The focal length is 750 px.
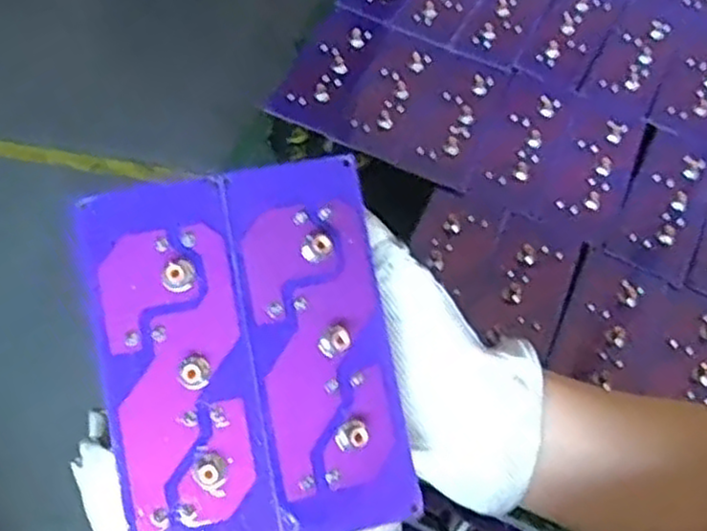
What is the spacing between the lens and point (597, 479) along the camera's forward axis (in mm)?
339

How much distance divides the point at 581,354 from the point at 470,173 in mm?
153

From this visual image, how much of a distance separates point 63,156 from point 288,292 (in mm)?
1632

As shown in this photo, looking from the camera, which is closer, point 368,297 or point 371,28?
point 368,297

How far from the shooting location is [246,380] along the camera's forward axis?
0.272 meters

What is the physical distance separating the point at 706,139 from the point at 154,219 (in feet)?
1.616

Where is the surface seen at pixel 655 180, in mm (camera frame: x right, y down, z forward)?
(226, -65, 580)

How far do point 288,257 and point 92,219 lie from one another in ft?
0.239

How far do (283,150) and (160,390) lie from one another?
0.367 m

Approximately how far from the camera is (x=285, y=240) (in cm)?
27.9

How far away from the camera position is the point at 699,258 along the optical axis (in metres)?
0.545

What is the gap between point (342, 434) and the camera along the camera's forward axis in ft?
0.918

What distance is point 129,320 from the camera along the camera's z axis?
0.266 metres

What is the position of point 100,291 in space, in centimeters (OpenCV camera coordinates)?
(-9.1, 0.9, 26.4)

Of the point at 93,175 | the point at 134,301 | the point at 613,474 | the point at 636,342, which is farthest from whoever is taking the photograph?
the point at 93,175

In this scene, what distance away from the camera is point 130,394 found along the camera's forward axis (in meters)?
0.265

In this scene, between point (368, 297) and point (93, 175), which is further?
point (93, 175)

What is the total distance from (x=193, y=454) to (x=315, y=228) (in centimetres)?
9.3

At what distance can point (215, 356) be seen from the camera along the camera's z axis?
0.270 meters

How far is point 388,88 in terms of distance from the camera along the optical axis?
0.593m

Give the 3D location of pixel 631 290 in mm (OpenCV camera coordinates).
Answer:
(187, 16, 523)

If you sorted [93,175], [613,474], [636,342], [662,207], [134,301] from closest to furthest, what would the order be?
1. [134,301]
2. [613,474]
3. [636,342]
4. [662,207]
5. [93,175]

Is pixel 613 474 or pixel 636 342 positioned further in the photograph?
pixel 636 342
